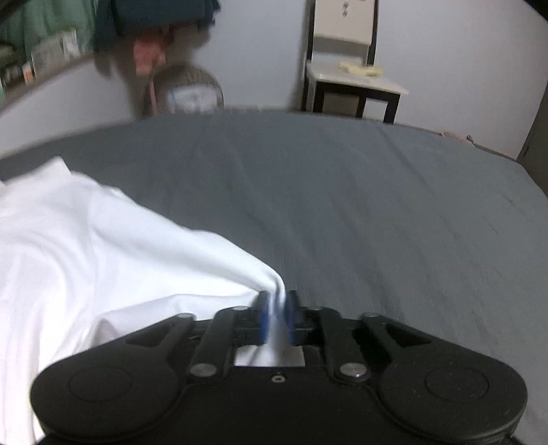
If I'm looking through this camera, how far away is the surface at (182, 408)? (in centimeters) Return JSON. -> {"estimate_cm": 4.2}
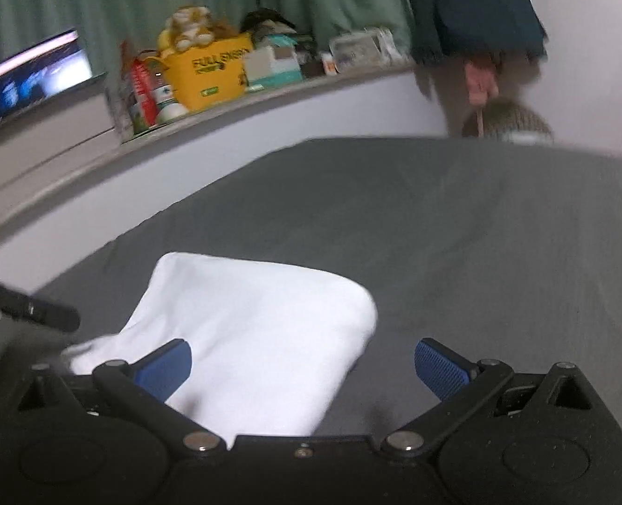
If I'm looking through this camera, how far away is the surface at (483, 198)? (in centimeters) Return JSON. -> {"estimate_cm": 37.1}
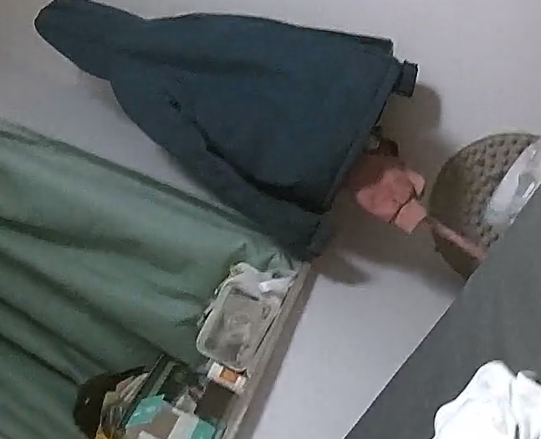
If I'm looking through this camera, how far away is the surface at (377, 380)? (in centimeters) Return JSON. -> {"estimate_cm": 127.5}
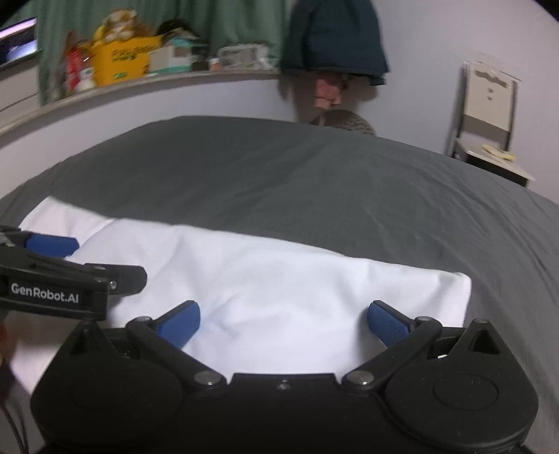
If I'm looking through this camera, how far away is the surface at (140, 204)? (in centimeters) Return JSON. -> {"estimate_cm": 25.6}
